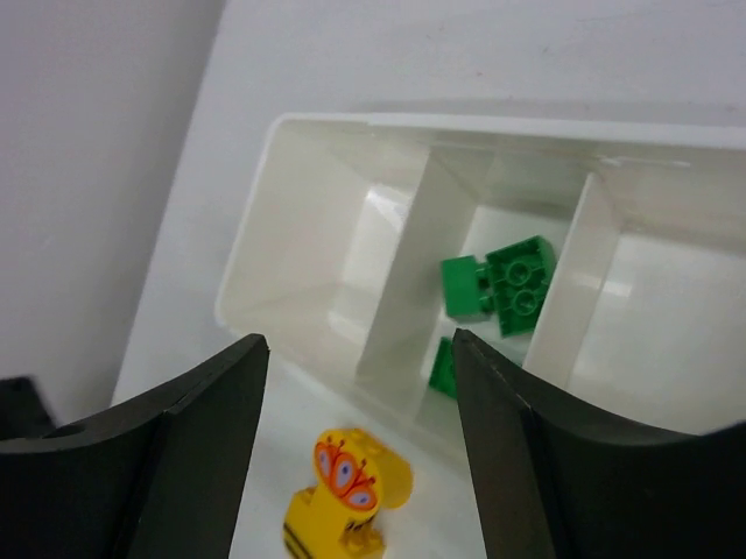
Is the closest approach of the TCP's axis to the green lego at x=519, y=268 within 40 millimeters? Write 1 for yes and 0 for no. 0
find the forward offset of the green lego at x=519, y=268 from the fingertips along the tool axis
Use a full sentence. The remaining forward travel before the fingers are even with the green lego at x=519, y=268 is 76 millimeters.
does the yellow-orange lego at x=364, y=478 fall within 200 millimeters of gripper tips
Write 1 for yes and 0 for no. 1
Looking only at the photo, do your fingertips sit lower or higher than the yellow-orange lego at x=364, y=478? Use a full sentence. The fingertips are higher in the photo.
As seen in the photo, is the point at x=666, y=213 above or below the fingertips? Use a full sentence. In the photo, the point at x=666, y=213 is above the fingertips.
